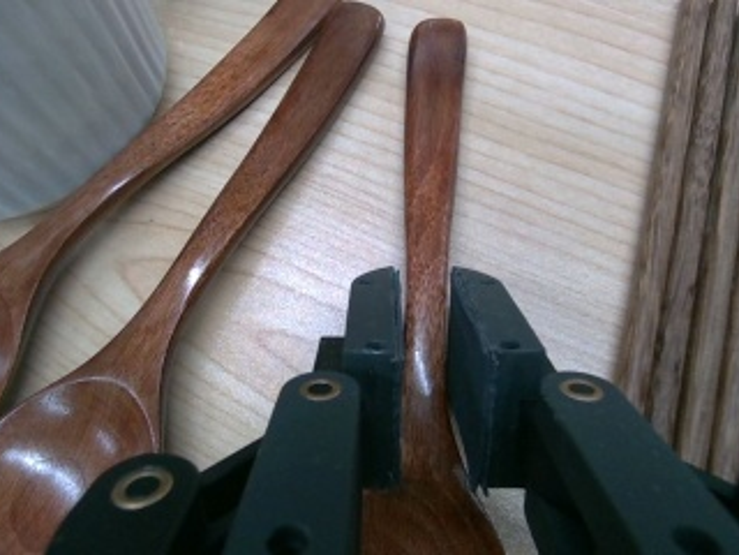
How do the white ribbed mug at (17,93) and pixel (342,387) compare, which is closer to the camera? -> pixel (342,387)
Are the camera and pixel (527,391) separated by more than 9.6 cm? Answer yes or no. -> no
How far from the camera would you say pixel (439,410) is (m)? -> 0.09 m
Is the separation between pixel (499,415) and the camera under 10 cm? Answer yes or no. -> yes
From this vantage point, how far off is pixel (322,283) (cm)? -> 12 cm
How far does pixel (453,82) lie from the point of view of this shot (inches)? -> 5 in
